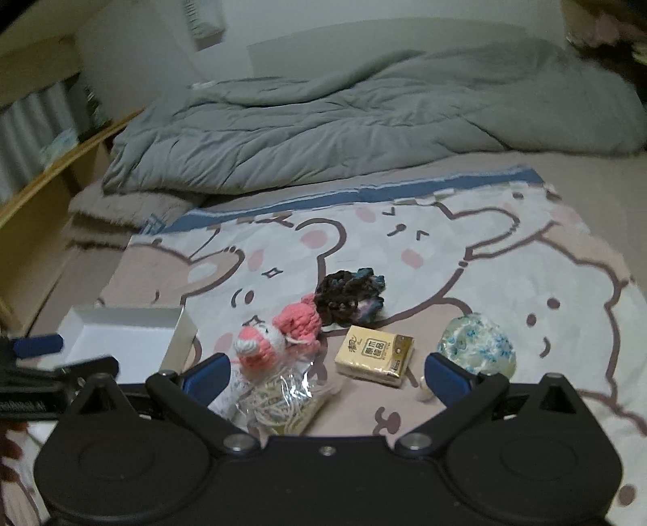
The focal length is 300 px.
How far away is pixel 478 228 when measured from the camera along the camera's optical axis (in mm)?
443

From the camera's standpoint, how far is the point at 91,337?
0.44 m

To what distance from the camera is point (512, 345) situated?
0.29m

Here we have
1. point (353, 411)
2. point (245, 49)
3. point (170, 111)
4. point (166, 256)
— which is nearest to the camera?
point (353, 411)

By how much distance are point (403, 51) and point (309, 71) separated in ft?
1.19

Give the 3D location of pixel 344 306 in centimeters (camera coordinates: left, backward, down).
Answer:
(-1.8, -36.6, 3.0)

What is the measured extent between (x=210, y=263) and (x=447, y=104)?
2.209ft

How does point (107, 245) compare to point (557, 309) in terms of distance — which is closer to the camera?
point (557, 309)

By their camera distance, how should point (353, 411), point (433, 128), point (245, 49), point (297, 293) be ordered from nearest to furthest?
point (353, 411) < point (297, 293) < point (433, 128) < point (245, 49)

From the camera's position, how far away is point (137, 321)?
432 millimetres

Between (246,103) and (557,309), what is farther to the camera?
(246,103)

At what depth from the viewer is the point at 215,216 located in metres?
0.65

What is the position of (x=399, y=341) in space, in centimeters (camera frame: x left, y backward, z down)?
(-7.4, -31.1, 6.4)

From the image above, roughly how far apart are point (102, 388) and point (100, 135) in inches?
48.33

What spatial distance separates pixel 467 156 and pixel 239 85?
0.80m

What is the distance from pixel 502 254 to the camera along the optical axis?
0.39m

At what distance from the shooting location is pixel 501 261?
382 mm

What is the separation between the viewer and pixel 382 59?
0.82 meters

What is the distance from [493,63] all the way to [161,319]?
1151mm

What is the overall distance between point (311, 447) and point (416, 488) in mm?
23

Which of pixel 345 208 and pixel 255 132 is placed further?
pixel 255 132

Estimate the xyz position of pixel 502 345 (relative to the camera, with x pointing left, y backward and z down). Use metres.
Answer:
(-0.180, -0.273, 0.067)

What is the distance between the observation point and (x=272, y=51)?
902 mm
